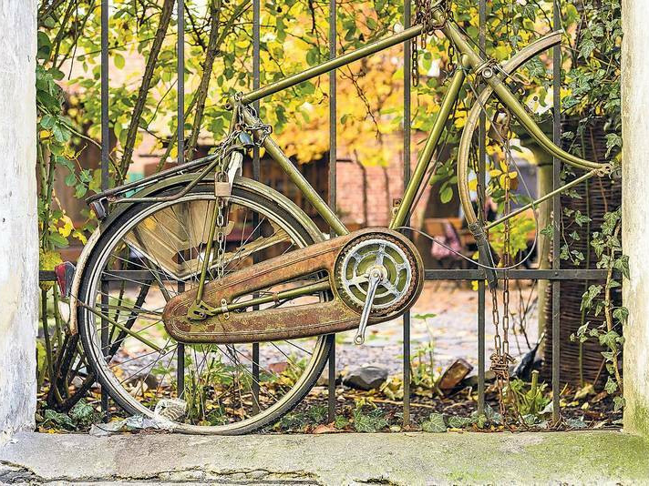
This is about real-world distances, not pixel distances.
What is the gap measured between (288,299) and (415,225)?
12660mm

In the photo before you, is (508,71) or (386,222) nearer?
(508,71)

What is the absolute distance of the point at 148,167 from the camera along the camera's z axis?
14.8 meters

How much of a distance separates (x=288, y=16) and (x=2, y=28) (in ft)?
7.27

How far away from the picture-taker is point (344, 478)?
2879 millimetres

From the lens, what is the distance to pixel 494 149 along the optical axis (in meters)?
5.18

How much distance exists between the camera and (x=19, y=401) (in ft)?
10.2

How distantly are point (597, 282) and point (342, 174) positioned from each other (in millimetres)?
11668

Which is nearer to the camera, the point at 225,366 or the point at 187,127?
the point at 225,366

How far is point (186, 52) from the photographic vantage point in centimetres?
610

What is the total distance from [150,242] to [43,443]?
0.80 meters

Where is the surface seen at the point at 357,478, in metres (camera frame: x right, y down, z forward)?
(0.11, 0.76, 2.88)

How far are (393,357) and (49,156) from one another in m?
3.80

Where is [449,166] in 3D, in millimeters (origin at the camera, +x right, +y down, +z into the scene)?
(672, -413, 4780)

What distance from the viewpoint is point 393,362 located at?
675 cm

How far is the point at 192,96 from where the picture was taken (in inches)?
214

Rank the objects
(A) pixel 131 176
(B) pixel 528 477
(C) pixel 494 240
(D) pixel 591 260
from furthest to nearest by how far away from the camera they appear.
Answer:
(A) pixel 131 176, (C) pixel 494 240, (D) pixel 591 260, (B) pixel 528 477

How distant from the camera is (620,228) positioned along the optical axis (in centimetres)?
328

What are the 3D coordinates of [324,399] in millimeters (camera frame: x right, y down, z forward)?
(3, 900, 5109)

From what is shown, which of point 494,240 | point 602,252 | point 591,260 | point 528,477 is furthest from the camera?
point 494,240

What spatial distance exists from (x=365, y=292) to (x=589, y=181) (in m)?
1.91

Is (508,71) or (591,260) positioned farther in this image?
(591,260)

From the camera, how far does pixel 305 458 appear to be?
2965mm
